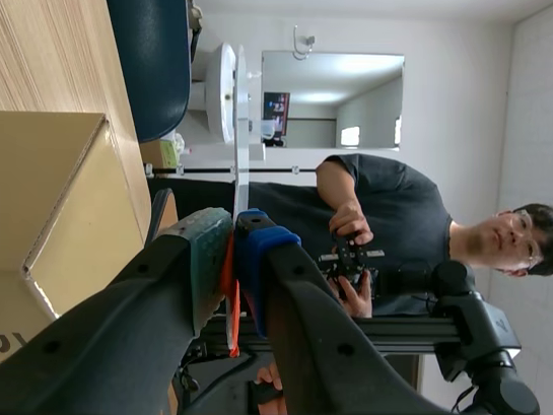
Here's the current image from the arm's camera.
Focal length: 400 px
Tell me how far into the scene the box at (x=10, y=206) sits, measured from the camera. (in mm) Leave out the unit.
=> 146
Pixel (x=476, y=128) to the person at (x=387, y=217), how far in mm? Leave out the unit.
=> 1815
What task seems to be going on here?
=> Someone appears to be operating a robot arm with a handheld controller.
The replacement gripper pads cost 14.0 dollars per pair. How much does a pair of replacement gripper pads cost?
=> A pair of replacement gripper pads costs 14.0 dollars.
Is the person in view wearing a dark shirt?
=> Yes, the person is wearing a dark short-sleeved shirt.
Which is the far one, pixel (x=276, y=158) or pixel (x=474, y=295)?
=> pixel (x=276, y=158)
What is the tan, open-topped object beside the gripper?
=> A cardboard box
In this picture, how far from the camera is the person at (x=387, y=217) in mm? Leave out the unit.
=> 1087
